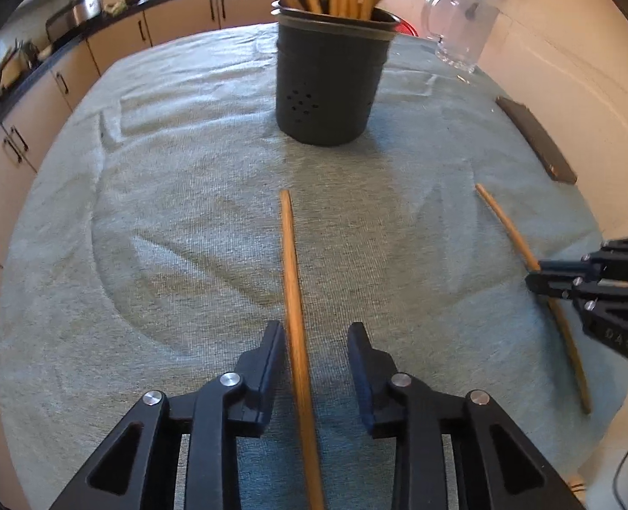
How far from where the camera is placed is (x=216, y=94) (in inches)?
8.32

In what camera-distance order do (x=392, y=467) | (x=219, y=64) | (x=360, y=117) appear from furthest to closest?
(x=219, y=64) > (x=360, y=117) > (x=392, y=467)

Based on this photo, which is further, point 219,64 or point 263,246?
point 219,64

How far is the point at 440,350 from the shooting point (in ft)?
0.414

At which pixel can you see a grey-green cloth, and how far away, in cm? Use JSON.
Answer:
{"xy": [169, 191], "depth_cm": 15.8}

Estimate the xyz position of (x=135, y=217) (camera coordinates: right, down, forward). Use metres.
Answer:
(-0.121, -0.026, 0.147)

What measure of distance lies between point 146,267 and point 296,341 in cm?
9.9

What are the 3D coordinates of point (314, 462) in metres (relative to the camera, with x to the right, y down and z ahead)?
(0.000, 0.093, 0.090)

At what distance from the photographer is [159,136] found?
182mm

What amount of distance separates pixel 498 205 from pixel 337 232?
0.147m

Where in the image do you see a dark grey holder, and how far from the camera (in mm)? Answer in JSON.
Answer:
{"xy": [329, 77], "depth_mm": 130}

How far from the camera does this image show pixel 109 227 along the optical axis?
14.3cm

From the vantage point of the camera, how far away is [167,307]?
126mm

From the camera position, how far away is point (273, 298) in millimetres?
134

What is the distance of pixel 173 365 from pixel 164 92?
275 millimetres

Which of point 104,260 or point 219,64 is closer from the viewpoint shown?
point 104,260

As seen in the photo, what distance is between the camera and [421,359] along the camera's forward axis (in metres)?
0.124

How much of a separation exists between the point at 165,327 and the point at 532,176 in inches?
14.12

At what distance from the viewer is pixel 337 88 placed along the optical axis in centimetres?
13.9
